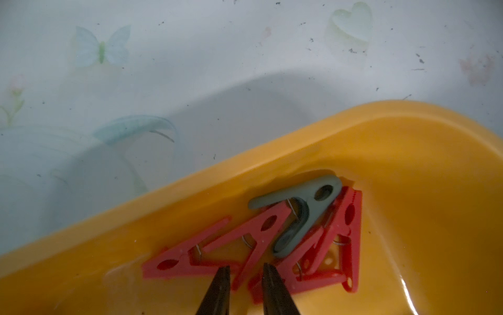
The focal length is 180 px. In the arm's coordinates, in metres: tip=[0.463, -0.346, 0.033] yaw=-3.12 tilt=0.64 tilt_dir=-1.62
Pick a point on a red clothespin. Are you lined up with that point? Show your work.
Red clothespin: pixel (264, 225)
Spot straight below the gripper: (245, 262)
Error right in the picture ≈ 0.010 m
Error up in the picture ≈ 0.020 m
Picture right, in the arm's axes = (cos(yaw), sin(yaw)) = (cos(-3.12), sin(-3.12)) = (-1.000, -0.022)
Picture up, in the arm's axes = (-sin(yaw), cos(yaw)) = (0.022, -1.000)
Move = error right × picture right + error up × picture up = 0.010 × (-1.000, -0.022) + 0.020 × (0.022, -1.000) = (-0.010, -0.020) m
New position = tip + move = (0.463, -0.346) + (-0.010, -0.020) = (0.453, -0.366) m
Distance to move = √((-0.010)² + (-0.020)²) = 0.022 m
Lined up (within 0.02 m)? 0.022 ≥ 0.02, so no
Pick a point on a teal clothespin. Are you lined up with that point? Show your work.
Teal clothespin: pixel (315, 194)
Spot straight below the gripper: (245, 262)
Error right in the picture ≈ 0.040 m
Error up in the picture ≈ 0.036 m
Picture right, in the arm's axes = (cos(yaw), sin(yaw)) = (cos(-3.12), sin(-3.12)) = (-1.000, -0.022)
Picture up, in the arm's axes = (-sin(yaw), cos(yaw)) = (0.022, -1.000)
Move = error right × picture right + error up × picture up = 0.040 × (-1.000, -0.022) + 0.036 × (0.022, -1.000) = (-0.039, -0.037) m
New position = tip + move = (0.463, -0.346) + (-0.039, -0.037) = (0.424, -0.383) m
Distance to move = √((-0.039)² + (-0.037)²) = 0.054 m
Lined up (within 0.02 m)? 0.054 ≥ 0.02, so no
